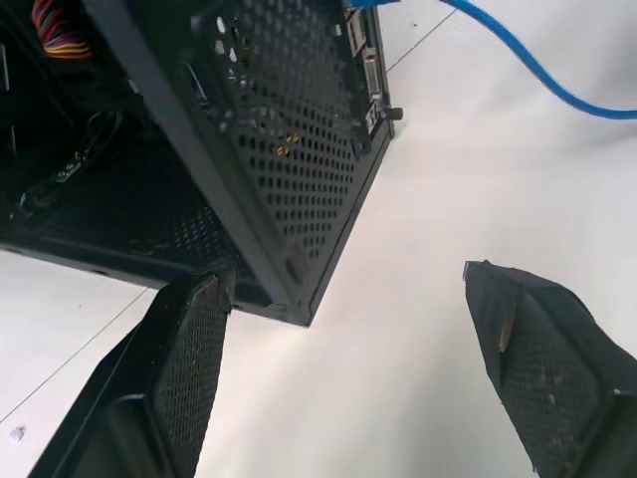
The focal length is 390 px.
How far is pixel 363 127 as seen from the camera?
26.1 cm

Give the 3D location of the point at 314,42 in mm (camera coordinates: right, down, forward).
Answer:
(-3, -99, 195)

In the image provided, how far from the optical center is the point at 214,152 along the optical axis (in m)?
0.14

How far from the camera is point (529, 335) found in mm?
73

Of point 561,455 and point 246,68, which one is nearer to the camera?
point 561,455

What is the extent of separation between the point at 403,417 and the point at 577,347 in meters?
0.13

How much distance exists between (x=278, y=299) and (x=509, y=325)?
145 millimetres

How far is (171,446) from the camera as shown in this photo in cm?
6.3

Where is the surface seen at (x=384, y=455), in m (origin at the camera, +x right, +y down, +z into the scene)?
(0.029, 0.094, 0.169)

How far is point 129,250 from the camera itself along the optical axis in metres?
0.29

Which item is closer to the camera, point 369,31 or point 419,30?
point 369,31

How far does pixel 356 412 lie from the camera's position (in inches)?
7.40

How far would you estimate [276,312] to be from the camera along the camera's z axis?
228 millimetres

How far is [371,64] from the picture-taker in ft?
0.87

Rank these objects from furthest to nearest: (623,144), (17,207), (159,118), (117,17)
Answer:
(17,207) > (623,144) > (159,118) > (117,17)

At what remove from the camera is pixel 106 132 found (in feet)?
1.36

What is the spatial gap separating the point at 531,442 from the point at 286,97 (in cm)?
15.7

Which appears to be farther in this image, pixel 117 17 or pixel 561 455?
pixel 117 17

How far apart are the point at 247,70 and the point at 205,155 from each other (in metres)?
0.04

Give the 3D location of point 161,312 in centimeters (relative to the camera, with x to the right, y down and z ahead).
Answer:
(-3.0, 1.4, 7.4)

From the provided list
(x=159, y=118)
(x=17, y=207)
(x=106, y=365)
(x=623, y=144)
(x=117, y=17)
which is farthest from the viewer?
(x=17, y=207)

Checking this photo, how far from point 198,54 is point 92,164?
1.095 ft

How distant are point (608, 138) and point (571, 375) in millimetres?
260
